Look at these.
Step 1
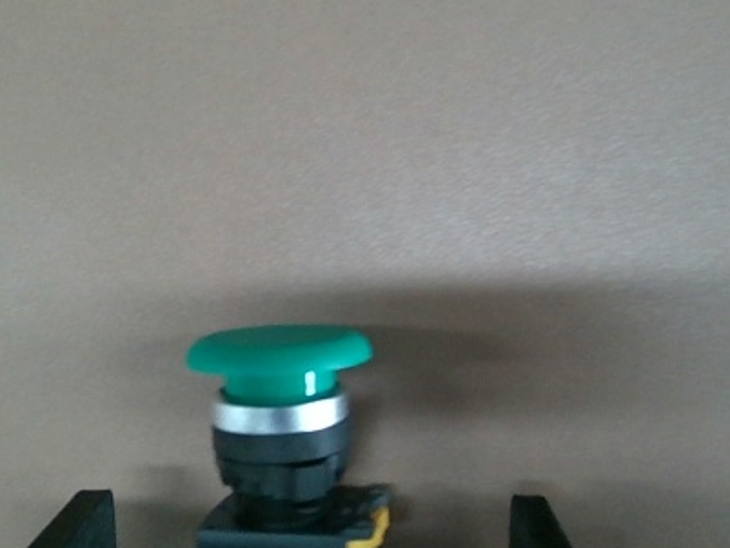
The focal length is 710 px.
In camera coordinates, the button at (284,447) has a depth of 0.14 m.
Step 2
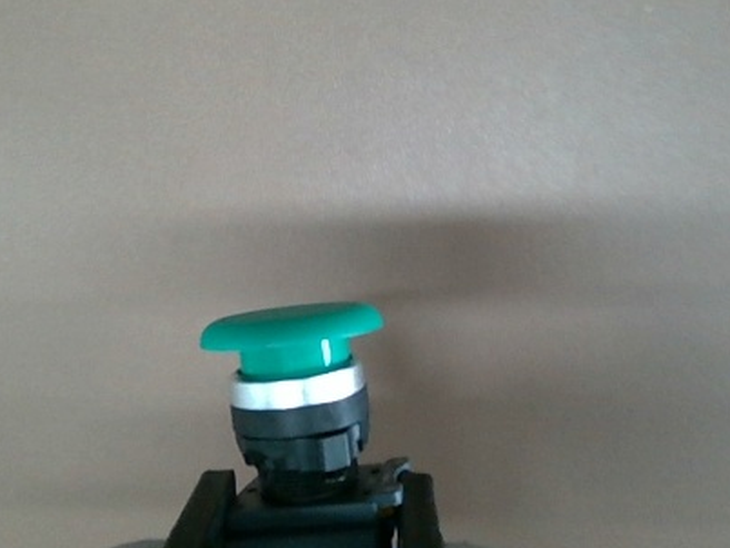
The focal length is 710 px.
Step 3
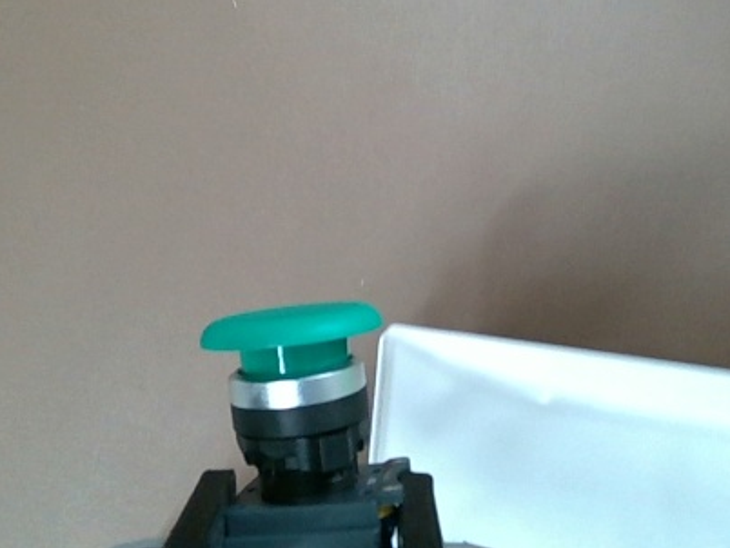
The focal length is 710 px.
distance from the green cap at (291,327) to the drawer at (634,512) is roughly 0.20 m
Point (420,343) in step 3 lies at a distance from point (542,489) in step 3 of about 0.08 m.
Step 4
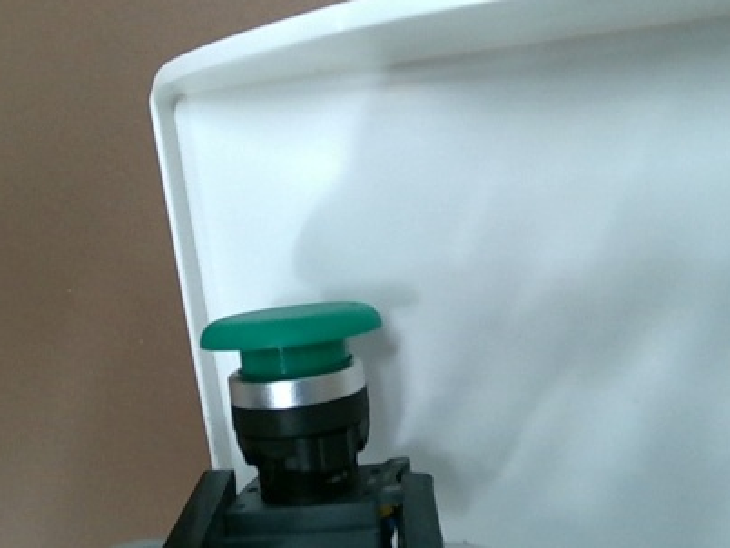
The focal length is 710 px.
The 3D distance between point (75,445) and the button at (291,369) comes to 0.18 m.
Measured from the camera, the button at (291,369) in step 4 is 0.14 m away.
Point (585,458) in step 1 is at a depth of 0.16 m.
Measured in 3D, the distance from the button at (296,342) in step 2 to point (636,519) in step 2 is 0.16 m.
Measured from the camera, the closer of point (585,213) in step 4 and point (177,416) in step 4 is point (585,213) in step 4.
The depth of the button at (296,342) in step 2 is 0.15 m.
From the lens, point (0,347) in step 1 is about 0.18 m away.
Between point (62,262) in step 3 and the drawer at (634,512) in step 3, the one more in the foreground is the drawer at (634,512) in step 3.
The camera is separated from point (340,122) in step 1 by 0.17 m.
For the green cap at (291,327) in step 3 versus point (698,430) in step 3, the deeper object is point (698,430) in step 3.
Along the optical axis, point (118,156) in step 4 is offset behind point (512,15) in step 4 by 0.12 m.
